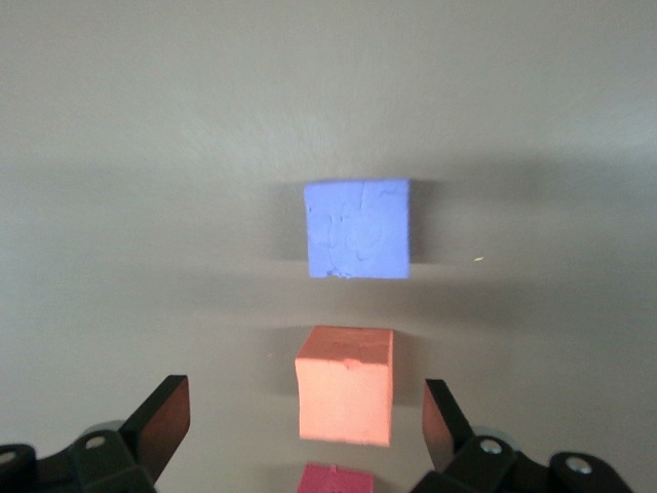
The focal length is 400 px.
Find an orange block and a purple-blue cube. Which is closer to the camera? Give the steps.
Orange block: at (343, 364), depth ≈ 26.0 cm
Purple-blue cube: at (356, 218), depth ≈ 23.6 cm
Depths: 23.6 < 26.0
Closer to the camera: purple-blue cube
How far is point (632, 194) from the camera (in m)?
0.258
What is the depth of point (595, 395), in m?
0.291
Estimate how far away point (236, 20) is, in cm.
27.9
